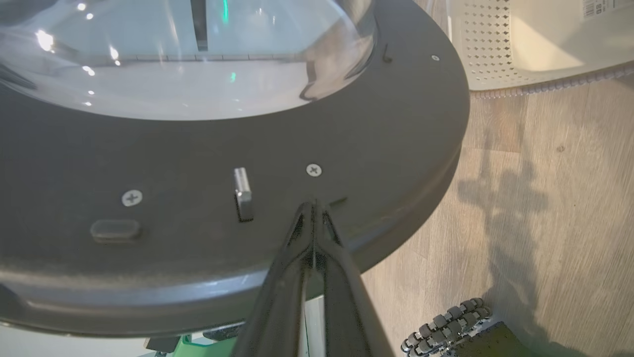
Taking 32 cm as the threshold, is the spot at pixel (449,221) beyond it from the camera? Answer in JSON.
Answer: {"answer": true}
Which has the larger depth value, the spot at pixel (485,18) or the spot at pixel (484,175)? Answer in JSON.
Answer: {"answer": "spot at pixel (484,175)"}
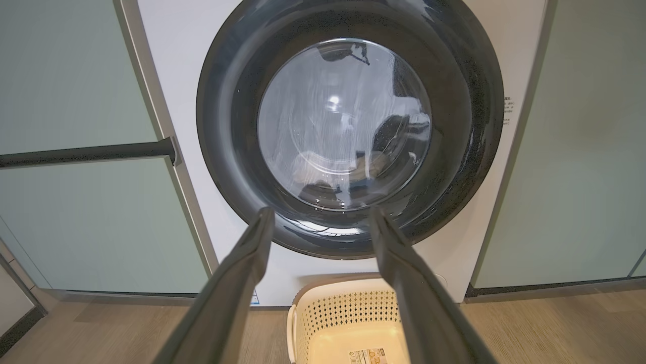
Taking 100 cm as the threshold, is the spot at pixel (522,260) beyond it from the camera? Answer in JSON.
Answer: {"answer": false}
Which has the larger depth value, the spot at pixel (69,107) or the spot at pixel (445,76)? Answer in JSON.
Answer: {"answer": "spot at pixel (69,107)"}
